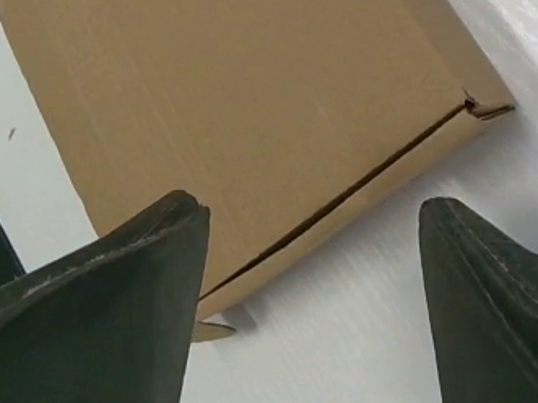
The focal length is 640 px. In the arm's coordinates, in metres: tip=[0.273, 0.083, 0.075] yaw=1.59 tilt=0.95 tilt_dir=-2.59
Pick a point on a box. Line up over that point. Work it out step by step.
Box: at (229, 30)
Going straight down, the gripper lands at: (399, 184)
Gap right in the image ~ -0.063 m
Gap up in the image ~ 0.046 m
Image right, in the arm's axes = (cos(yaw), sin(yaw)) = (cos(1.59), sin(1.59)) = (-0.019, 1.000)
Image up, in the arm's axes = (-sin(yaw), cos(yaw)) = (-1.000, -0.019)
Move = gap right * image right + gap up * image up = -0.063 * (-0.019, 1.000) + 0.046 * (-1.000, -0.019) = (-0.045, -0.064) m
Target = tip + move = (0.273, 0.083) + (-0.045, -0.064) = (0.228, 0.019) m
Distance to move = sqrt((-0.045)**2 + (-0.064)**2) = 0.078 m
Already lined up (within 0.02 m)? 0.078 >= 0.02, so no
